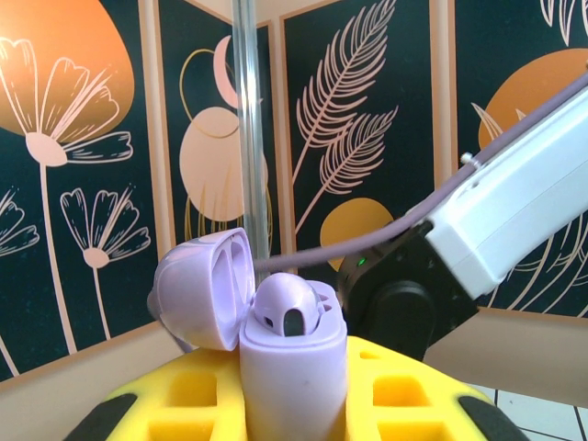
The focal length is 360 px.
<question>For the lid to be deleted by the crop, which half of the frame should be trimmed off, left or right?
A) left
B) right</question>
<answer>A) left</answer>
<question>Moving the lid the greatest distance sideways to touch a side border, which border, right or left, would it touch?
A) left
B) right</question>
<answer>B) right</answer>
